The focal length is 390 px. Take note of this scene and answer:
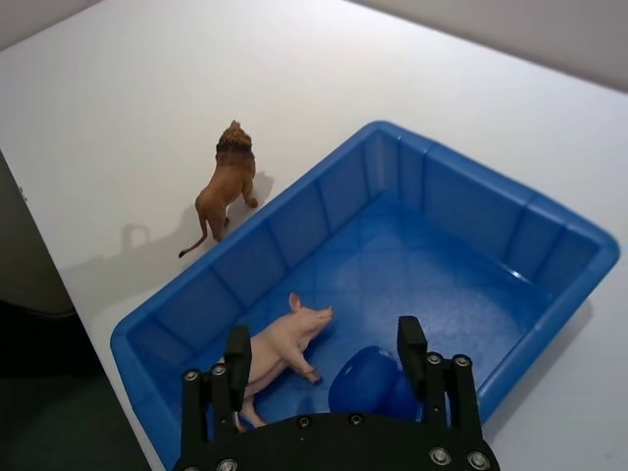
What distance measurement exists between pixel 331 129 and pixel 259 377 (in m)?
0.270

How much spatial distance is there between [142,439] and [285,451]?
0.681 feet

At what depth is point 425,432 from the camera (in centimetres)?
10.7

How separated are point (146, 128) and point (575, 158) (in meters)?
0.458

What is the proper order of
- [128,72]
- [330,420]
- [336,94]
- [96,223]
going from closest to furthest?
[330,420], [96,223], [336,94], [128,72]

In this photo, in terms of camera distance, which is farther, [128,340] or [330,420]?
[128,340]

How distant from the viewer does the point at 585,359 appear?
9.54 inches

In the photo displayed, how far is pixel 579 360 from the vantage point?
0.242 m

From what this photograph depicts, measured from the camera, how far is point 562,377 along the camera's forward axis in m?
0.239

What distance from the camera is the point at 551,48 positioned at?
400 millimetres

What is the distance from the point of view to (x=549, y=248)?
0.770 feet

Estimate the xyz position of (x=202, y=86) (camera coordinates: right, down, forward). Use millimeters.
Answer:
(-142, -195, 502)

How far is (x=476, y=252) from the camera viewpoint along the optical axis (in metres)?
0.293

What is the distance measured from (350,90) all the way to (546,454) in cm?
37.7

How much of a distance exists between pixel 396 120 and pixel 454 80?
8.4 centimetres

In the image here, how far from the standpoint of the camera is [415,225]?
31.8cm

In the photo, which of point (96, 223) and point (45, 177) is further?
point (45, 177)

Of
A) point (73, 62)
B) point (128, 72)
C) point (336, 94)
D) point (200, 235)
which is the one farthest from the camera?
point (73, 62)

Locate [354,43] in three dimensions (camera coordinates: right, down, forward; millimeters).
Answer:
(55, -247, 493)

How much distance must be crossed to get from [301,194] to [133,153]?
27.4 cm

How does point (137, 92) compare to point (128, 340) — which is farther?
point (137, 92)

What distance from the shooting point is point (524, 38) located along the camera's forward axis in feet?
1.363

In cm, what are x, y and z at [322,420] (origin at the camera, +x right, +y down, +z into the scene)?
(0.3, 5.4, 11.2)
